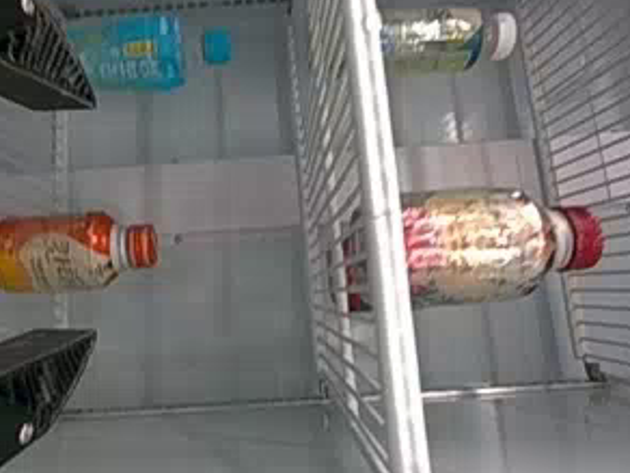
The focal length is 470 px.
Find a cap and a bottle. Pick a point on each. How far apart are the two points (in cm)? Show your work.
Cap: at (583, 221), depth ≈ 26.0 cm
Bottle: at (55, 253), depth ≈ 36.8 cm
Gap in the image plane ≈ 34.2 cm
Depth gap = 36.8 − 26.0 = 10.8 cm
Total distance = √(gap in the image plane² + depth gap²) = √(34.2² + 10.8²) = 35.9 cm
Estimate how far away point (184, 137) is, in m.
0.580
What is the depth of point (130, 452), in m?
0.368
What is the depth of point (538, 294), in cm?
53.7
